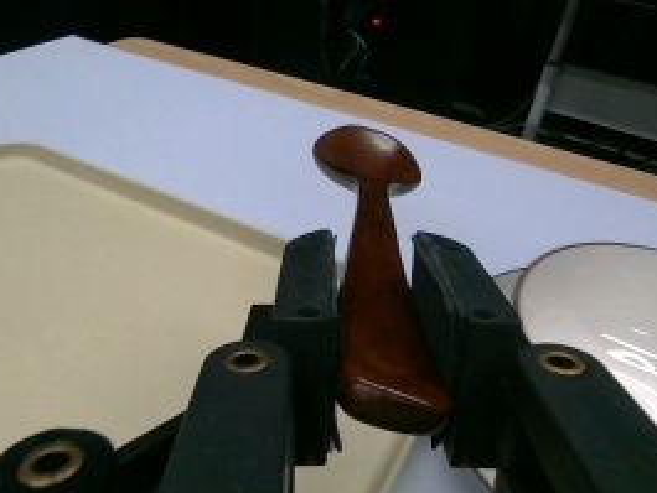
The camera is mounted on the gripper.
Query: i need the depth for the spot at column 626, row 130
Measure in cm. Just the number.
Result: 157.1
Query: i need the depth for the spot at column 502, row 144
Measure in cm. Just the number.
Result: 53.6
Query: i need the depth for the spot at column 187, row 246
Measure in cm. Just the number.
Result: 34.5
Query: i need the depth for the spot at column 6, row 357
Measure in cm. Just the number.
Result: 26.7
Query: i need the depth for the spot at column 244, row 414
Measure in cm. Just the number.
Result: 6.1
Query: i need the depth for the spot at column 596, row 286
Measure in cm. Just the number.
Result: 23.9
